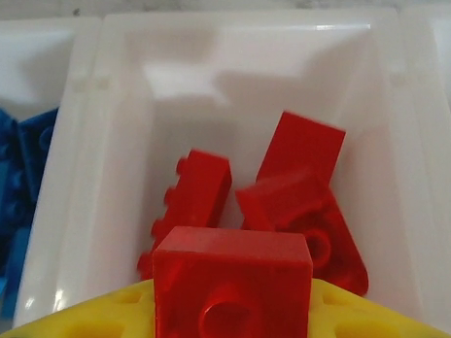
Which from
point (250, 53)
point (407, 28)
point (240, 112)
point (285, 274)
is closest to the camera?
point (285, 274)

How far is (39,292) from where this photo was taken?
0.12 meters

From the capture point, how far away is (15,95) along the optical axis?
7.91 inches

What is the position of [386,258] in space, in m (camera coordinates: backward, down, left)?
(-0.137, 0.032, -0.058)

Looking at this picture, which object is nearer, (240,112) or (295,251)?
(295,251)

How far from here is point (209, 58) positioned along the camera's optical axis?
17.0 centimetres

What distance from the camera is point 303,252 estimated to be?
3.05 inches

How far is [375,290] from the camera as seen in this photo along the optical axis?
0.15m

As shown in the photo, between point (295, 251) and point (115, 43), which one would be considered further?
point (115, 43)

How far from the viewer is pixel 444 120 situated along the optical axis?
130 millimetres

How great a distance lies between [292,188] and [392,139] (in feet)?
0.14

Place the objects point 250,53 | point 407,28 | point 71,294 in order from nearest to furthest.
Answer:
1. point 71,294
2. point 407,28
3. point 250,53

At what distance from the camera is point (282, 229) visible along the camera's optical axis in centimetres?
14.8

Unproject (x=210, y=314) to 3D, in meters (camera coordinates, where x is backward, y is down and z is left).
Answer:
(-0.074, 0.028, 0.003)

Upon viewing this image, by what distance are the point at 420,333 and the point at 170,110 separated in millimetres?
170

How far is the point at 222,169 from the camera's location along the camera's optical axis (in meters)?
0.17

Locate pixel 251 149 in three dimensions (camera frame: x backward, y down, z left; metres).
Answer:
(-0.214, -0.011, -0.014)

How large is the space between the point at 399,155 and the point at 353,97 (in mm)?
51

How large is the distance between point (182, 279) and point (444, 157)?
9.9 centimetres

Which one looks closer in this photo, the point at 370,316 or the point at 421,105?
the point at 370,316

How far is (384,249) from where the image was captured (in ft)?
0.46

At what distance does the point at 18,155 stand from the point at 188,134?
3.53 inches

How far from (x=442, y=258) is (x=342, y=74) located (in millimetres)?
89
